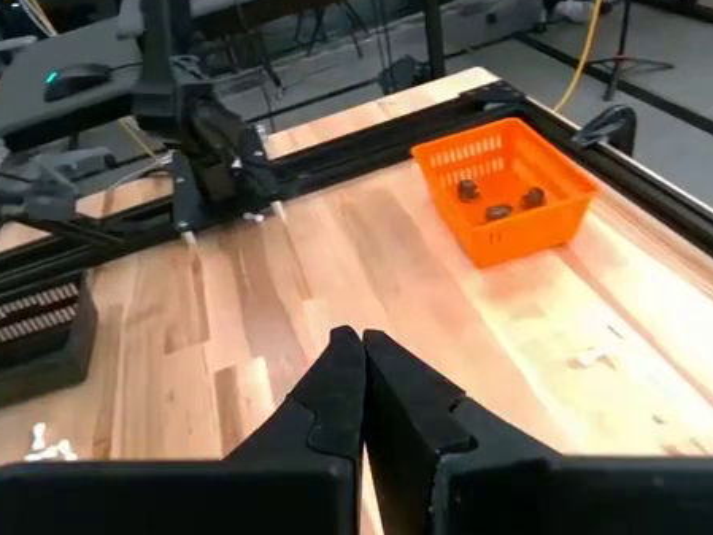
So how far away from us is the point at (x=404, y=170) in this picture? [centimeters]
60.6
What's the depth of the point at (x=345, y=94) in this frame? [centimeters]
288.4
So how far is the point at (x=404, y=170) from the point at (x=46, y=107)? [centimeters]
67.0
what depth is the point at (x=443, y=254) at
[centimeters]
48.6
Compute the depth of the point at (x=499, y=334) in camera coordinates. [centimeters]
40.7
